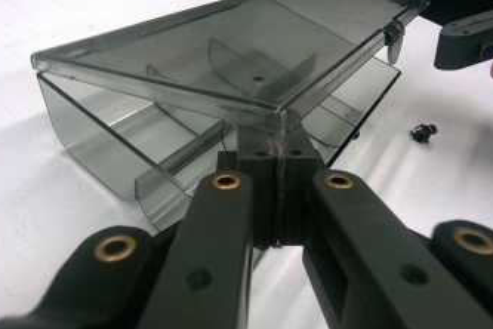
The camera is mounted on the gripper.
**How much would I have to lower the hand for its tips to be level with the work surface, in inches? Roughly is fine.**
3

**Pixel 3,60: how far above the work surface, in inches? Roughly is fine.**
0

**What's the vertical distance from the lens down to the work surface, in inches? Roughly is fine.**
6

